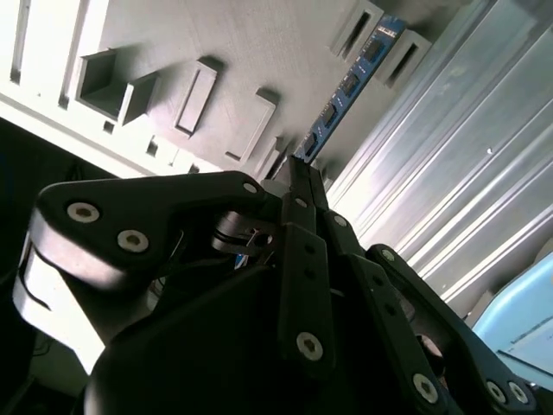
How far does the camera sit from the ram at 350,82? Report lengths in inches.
6.2 in
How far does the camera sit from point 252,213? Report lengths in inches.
4.4 in
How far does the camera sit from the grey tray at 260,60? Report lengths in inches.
9.5 in
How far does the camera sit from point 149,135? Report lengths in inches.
11.3 in
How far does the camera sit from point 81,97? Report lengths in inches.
9.1 in
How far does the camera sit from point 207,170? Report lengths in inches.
11.7 in
